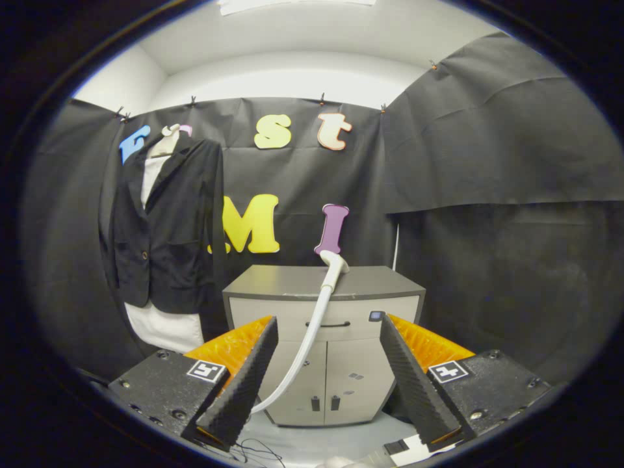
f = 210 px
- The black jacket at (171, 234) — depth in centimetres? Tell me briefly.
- The camera is 50.4 centimeters from the black jacket at (171, 234).
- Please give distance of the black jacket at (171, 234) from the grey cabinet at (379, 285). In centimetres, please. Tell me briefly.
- Estimated: 61.2 centimeters.
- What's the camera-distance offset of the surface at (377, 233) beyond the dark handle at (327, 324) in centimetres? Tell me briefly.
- Around 55.2 centimeters, I think.
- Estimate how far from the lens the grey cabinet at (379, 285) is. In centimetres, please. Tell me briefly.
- About 53.4 centimeters.
